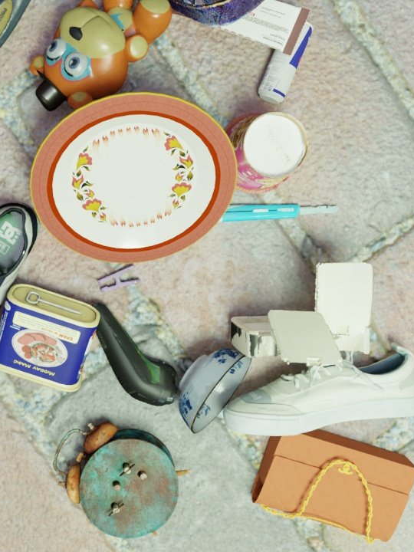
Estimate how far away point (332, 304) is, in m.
0.714
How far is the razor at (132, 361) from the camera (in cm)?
85.2
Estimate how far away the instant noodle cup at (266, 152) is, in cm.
79.6
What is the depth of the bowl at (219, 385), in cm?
83.0
